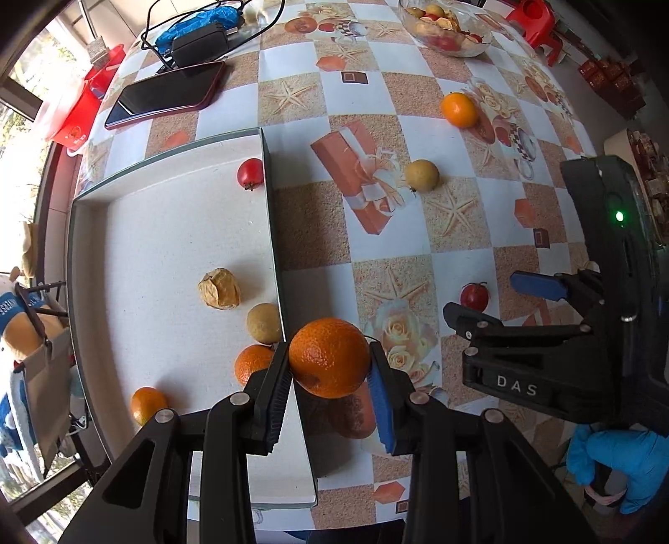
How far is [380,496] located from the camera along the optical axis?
0.180 meters

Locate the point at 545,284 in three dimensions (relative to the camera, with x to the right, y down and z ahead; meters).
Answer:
(0.166, -0.001, 0.145)

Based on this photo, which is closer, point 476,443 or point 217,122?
point 476,443

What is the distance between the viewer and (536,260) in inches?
7.53

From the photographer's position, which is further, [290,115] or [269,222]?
[290,115]

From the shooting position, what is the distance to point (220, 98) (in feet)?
0.631

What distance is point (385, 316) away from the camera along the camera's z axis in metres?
0.186

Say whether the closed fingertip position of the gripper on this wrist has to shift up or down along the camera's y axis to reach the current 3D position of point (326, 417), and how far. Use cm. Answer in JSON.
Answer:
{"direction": "down", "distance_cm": 7.0}

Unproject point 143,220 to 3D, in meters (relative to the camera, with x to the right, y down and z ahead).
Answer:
(-0.166, -0.058, 0.182)

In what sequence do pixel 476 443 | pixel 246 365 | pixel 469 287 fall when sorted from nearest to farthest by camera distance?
pixel 476 443 < pixel 246 365 < pixel 469 287

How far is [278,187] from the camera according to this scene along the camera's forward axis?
18.9 cm

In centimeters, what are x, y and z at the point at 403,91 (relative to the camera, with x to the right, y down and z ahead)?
(7.5, -19.4, 19.4)

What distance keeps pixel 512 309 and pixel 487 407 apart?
9.4cm

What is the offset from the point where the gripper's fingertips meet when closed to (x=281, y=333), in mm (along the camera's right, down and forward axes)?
(-31, -3, 35)

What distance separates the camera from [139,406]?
0.482ft

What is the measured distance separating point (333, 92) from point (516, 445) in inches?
10.76

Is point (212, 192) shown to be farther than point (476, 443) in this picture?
Yes

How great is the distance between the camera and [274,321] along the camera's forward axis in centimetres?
16.4

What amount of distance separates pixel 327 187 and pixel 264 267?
7.7 cm

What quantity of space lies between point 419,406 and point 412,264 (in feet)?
0.431

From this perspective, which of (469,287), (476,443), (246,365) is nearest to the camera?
(476,443)

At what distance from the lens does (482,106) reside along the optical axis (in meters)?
0.196

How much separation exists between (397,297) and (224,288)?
123 millimetres

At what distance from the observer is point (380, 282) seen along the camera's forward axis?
0.613 feet

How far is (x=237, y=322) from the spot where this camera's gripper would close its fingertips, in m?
0.085

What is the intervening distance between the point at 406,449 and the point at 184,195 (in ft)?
0.746

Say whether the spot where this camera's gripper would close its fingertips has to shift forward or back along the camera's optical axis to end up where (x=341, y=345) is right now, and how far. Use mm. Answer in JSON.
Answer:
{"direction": "back", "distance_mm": 31}
